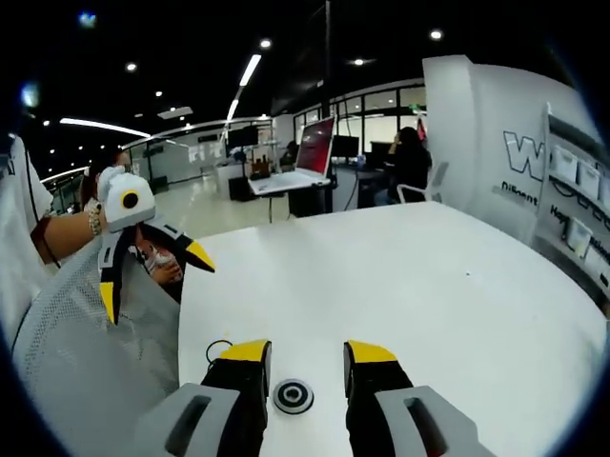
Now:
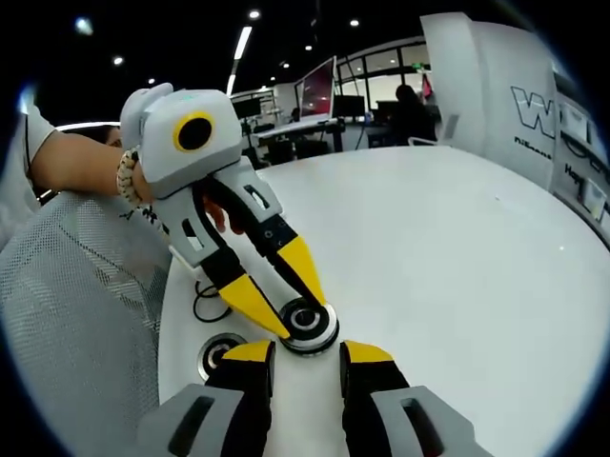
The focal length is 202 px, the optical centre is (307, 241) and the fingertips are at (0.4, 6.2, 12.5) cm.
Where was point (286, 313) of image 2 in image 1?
[280, 390]
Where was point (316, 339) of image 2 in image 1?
[300, 406]
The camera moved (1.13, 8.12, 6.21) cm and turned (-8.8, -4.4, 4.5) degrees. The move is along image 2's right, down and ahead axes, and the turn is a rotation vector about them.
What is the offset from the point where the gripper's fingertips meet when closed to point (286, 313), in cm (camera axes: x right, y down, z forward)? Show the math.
Same point in image 1: (280, 390)
Lens distortion: too large to triangulate
Estimated depth ~ 13.1 cm
Right of the camera ~ -1.5 cm
Down from the camera ~ 4.9 cm
From the fingertips = (right, down, depth) - fingertips = (-1.5, 4.9, 13.1) - (0.4, 6.2, 12.5) = (-1.9, -1.3, 0.6) cm
If I closed now, would that point be between the fingertips? maybe
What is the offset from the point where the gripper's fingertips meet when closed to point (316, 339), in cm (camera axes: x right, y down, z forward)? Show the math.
Same point in image 1: (300, 406)
Lens distortion: too large to triangulate
Estimated depth ~ 11.4 cm
Right of the camera ~ 0.6 cm
Down from the camera ~ 6.0 cm
From the fingertips = (right, down, depth) - fingertips = (0.6, 6.0, 11.4) - (0.4, 6.2, 12.5) = (0.2, -0.2, -1.1) cm
If I closed now, would that point be between the fingertips? yes
